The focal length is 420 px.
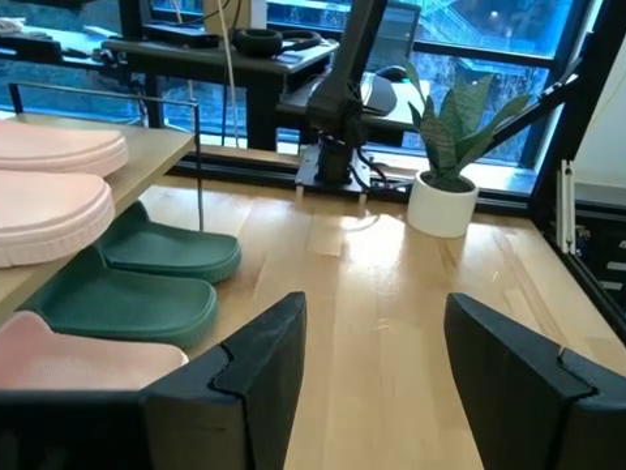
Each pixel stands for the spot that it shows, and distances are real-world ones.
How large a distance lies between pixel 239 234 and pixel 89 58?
176.0cm

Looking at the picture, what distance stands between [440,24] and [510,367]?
3.48 m

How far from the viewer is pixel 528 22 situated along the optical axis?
9.819 feet

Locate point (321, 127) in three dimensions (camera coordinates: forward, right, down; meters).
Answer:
(0.682, 0.015, -0.173)

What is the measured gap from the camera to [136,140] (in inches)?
18.31

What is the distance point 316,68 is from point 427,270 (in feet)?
2.70

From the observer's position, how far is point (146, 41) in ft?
3.53

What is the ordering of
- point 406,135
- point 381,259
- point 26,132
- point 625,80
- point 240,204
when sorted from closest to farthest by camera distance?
1. point 26,132
2. point 381,259
3. point 240,204
4. point 406,135
5. point 625,80

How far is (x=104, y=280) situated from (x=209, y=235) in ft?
0.43

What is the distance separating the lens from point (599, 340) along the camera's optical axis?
18.16 inches

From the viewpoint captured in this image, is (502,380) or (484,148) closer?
(502,380)

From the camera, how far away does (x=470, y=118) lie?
0.59 metres

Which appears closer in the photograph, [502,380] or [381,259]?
[502,380]

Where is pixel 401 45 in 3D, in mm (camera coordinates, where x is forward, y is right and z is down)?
(2598, 550, -1180)

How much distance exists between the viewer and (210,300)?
42.9cm

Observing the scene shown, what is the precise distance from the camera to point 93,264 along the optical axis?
460 mm

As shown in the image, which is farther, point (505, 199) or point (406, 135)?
point (406, 135)

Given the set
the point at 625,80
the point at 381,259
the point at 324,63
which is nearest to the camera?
the point at 381,259

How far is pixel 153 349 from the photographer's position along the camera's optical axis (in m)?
0.37

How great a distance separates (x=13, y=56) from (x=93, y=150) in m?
2.05

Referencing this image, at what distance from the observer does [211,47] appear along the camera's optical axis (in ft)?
3.51

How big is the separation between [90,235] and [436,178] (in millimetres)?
499

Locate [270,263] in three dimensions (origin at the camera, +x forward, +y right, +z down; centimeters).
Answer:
(54.6, -5.3, 3.6)
